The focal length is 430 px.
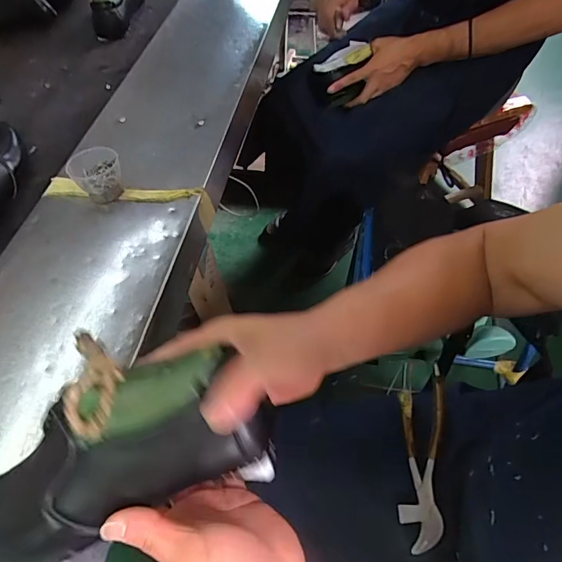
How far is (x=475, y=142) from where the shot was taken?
107.0 cm

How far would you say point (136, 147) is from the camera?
0.63 metres

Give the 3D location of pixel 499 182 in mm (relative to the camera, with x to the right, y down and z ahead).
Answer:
(796, -358, 1566)

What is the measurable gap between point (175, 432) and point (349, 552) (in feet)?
1.00

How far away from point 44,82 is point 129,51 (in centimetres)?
19.1

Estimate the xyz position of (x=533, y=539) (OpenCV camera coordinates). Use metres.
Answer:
(0.189, 0.194, 0.322)

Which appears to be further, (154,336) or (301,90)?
(301,90)

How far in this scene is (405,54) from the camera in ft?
2.84

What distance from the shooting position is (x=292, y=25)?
2.21 metres

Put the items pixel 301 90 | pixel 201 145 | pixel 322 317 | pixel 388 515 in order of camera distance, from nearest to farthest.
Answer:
1. pixel 322 317
2. pixel 388 515
3. pixel 201 145
4. pixel 301 90

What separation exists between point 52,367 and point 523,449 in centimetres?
45.3

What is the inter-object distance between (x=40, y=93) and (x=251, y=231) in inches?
29.39

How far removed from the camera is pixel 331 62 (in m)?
0.92

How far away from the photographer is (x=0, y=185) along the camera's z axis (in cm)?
62.6

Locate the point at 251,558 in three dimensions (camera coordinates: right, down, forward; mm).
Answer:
(-18, 169, 262)

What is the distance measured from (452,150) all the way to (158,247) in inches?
32.76

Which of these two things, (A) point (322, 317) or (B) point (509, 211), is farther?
(B) point (509, 211)

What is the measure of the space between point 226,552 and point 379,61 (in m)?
0.90

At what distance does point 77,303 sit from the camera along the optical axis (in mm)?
479

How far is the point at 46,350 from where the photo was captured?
0.45 meters

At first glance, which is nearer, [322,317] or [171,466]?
[171,466]

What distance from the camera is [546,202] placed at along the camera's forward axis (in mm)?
1574

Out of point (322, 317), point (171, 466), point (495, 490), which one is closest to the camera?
point (171, 466)
